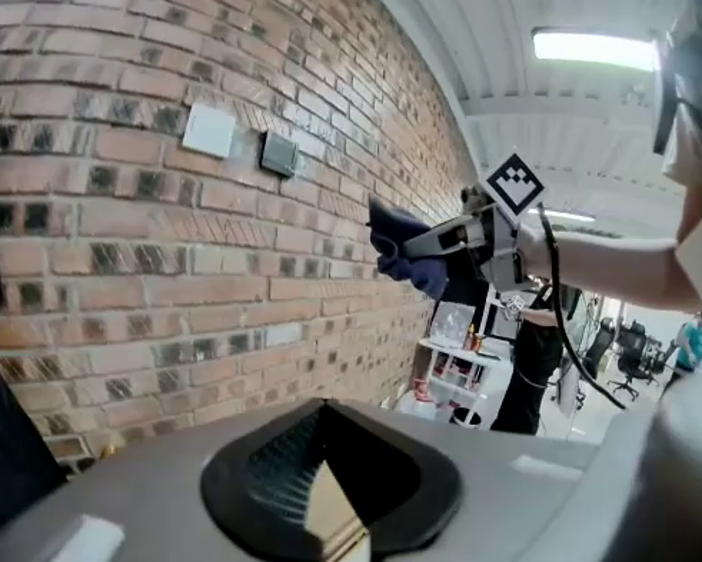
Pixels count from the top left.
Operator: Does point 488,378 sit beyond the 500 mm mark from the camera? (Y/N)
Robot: Y
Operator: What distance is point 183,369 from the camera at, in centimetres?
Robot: 32.9 cm
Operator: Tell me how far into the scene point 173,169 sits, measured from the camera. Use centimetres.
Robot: 27.0 cm
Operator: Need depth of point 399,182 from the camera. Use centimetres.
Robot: 87.2 cm
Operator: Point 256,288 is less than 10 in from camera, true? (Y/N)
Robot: N
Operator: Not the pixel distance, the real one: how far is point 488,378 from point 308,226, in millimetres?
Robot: 1501 mm
